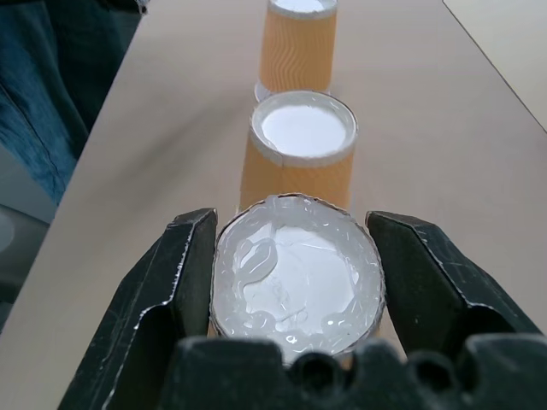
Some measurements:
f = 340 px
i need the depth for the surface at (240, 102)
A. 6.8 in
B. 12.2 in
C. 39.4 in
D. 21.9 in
B
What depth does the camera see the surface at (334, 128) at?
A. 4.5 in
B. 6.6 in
B
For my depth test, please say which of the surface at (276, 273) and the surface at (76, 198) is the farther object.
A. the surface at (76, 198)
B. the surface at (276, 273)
A
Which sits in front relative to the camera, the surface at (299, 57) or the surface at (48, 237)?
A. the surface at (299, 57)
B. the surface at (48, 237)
B
